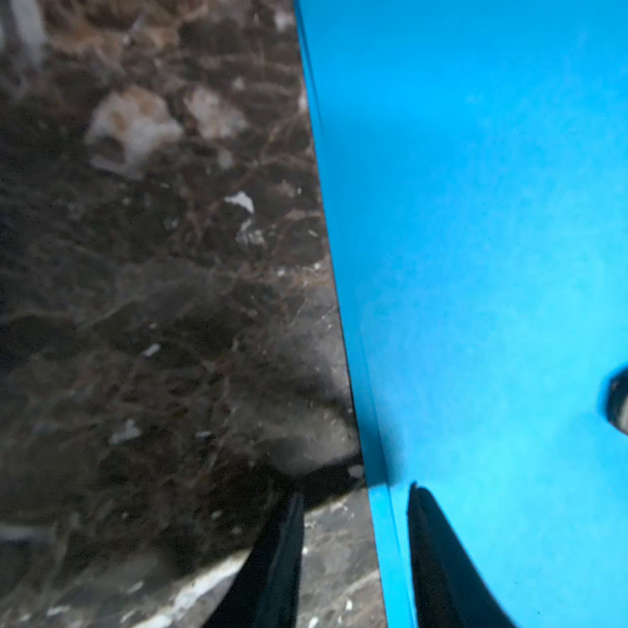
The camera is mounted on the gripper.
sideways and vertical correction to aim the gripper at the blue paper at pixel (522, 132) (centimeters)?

right by 4.3 cm; up by 8.4 cm

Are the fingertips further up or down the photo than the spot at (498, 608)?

up

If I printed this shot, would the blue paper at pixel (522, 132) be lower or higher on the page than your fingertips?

higher

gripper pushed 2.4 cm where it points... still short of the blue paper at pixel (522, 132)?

yes

